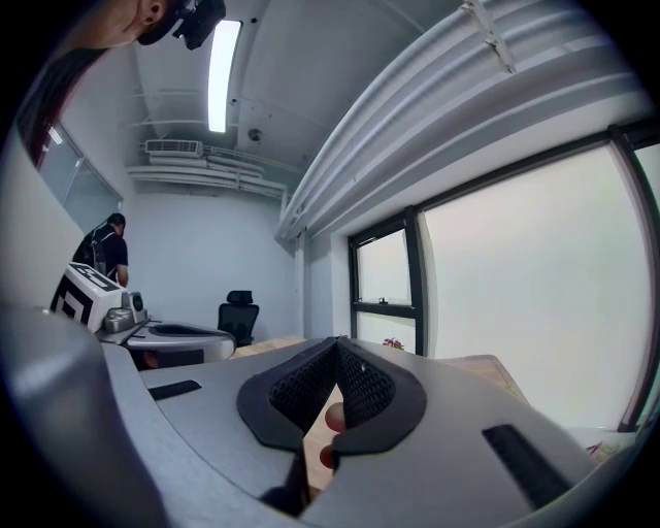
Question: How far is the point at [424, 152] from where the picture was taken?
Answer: 0.83 meters

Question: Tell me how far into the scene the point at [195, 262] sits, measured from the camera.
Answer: 1.92 meters

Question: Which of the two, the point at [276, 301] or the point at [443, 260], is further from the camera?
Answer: the point at [276, 301]

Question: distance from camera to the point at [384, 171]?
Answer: 1.13 meters

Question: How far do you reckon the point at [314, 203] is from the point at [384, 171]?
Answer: 0.80 meters

